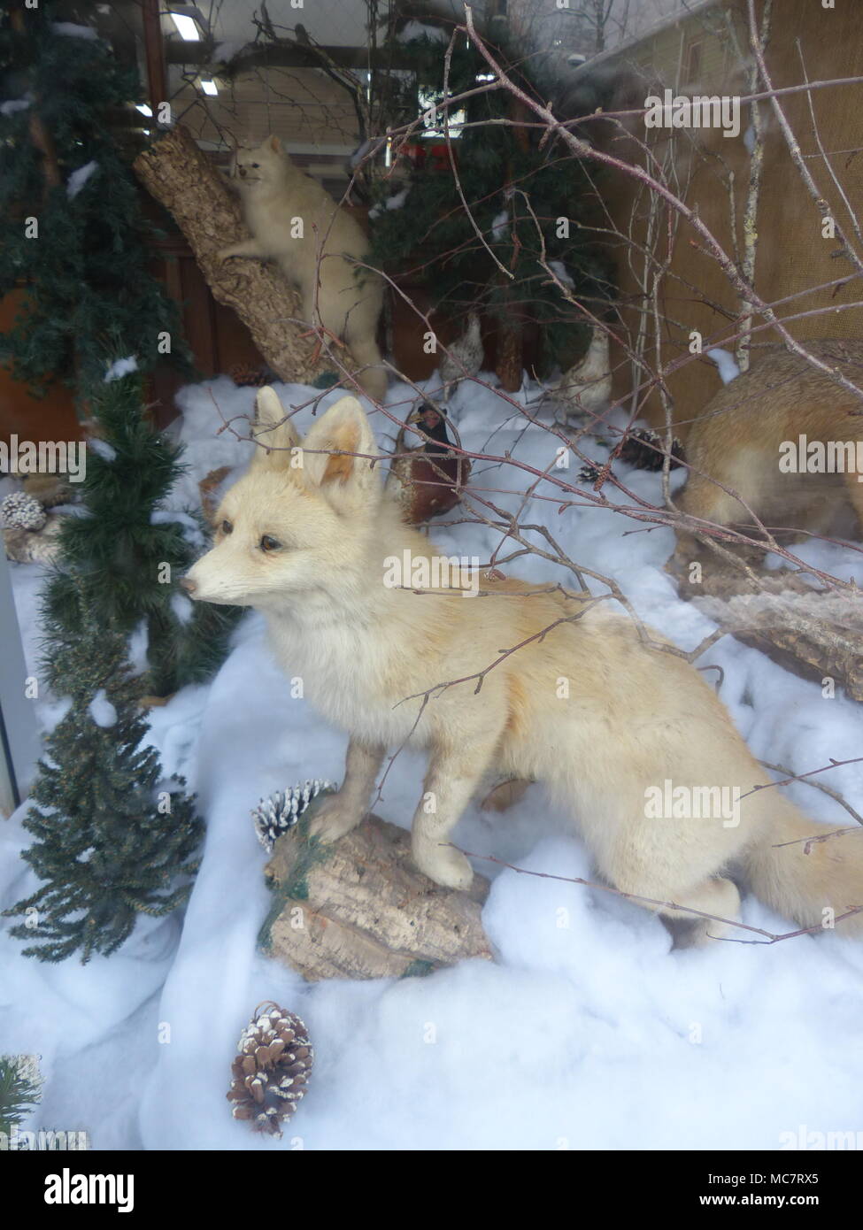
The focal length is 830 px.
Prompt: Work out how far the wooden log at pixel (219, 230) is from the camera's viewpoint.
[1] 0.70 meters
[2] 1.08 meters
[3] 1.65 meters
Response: 3

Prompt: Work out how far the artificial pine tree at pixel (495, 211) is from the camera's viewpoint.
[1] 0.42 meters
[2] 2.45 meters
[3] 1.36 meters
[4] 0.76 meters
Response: 3

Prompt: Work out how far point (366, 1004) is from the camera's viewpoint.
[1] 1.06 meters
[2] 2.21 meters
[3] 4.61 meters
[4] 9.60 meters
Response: 1

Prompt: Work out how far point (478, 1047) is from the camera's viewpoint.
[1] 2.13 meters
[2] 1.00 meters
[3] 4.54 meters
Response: 2

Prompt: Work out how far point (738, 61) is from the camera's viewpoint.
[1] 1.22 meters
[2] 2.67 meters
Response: 1

